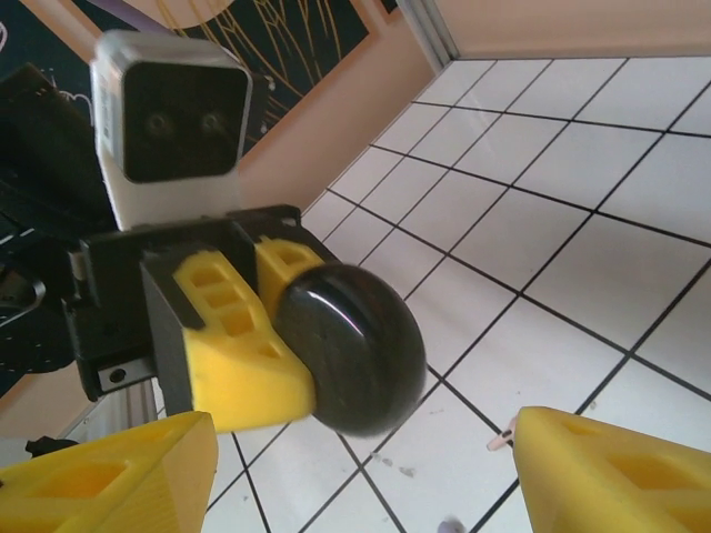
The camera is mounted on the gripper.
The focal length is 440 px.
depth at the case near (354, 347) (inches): 4.1
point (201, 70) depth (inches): 5.3
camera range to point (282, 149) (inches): 28.1
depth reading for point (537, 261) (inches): 15.3
